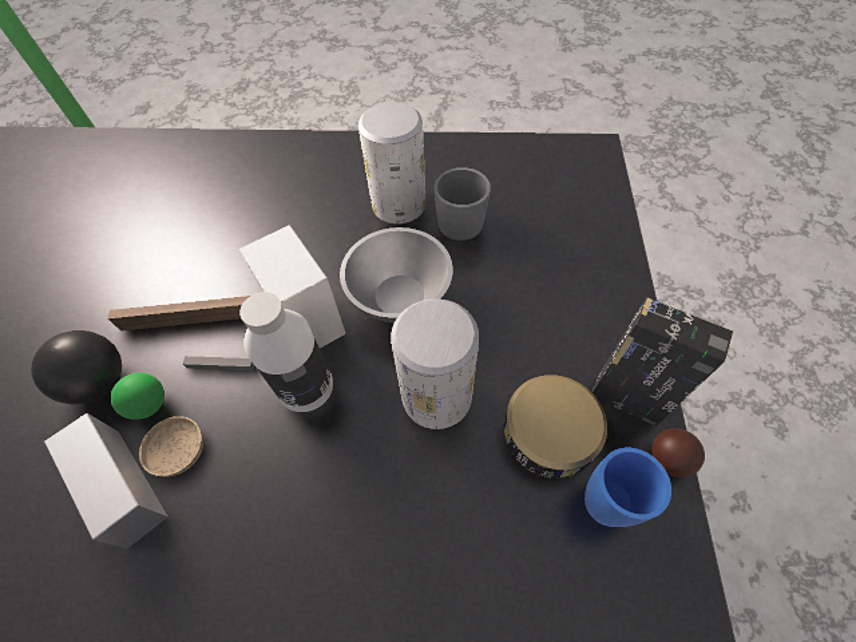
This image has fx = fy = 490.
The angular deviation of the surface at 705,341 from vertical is 90 degrees.
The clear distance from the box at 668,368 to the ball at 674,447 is 1.0 cm.
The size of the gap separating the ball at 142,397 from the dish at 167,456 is 1.0 cm.
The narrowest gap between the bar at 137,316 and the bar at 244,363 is 4.5 cm.
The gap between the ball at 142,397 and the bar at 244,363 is 2.6 cm.
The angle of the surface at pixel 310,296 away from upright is 1 degree.
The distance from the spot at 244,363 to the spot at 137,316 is 12.5 cm.
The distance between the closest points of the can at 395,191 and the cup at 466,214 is 1.7 cm.
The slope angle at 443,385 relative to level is 90 degrees.
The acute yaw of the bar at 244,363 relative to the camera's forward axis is 84 degrees.
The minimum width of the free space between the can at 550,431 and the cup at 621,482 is 0.7 cm.
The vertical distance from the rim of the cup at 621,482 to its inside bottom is 6.3 cm.
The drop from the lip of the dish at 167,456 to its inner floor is 0.7 cm.
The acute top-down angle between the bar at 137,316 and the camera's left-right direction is 6 degrees.
